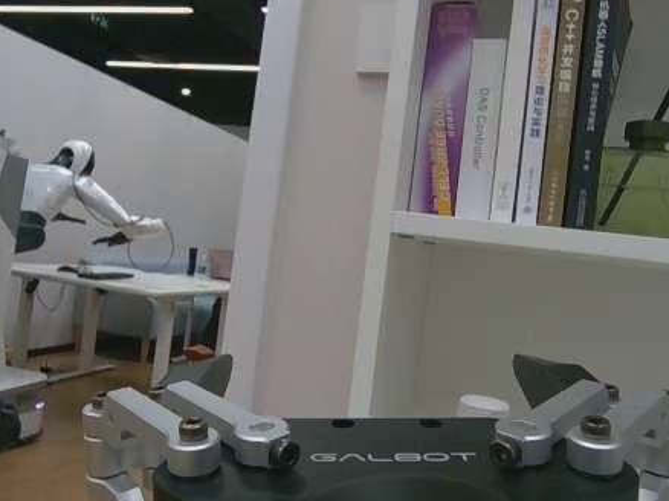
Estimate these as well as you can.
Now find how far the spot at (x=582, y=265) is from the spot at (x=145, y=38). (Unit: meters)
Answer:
6.954 m
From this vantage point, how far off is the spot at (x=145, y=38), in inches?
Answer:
265.0 in
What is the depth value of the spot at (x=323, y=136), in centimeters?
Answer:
78.3 cm
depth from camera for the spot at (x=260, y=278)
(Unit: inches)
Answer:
31.1 in
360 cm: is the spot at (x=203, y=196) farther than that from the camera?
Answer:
yep
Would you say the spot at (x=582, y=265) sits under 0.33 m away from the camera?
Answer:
nope
